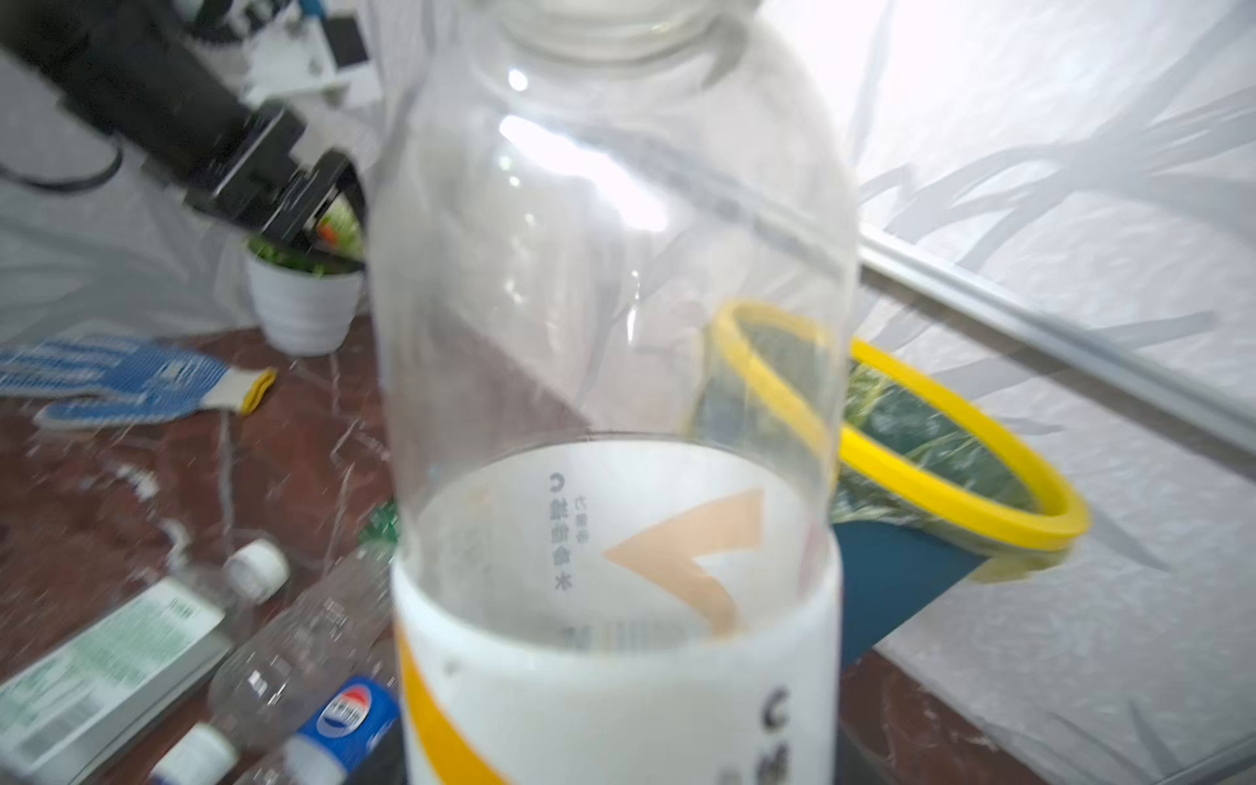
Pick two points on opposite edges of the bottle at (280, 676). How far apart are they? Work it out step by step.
True size ≈ 5.8 cm
Edges: (247, 642), (313, 710)
Apparent size = √((313 - 247)² + (710 - 642)²) = 95 px
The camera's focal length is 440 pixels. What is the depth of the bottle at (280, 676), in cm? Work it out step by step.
Distance = focal length × true size / apparent size = 440 × 5.8 / 95 = 26.9 cm
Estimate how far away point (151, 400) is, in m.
0.452
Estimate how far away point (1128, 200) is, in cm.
39.1
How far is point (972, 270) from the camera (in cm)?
45.7
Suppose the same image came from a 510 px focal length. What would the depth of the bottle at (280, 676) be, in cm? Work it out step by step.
Distance = focal length × true size / apparent size = 510 × 5.8 / 95 = 31.1 cm
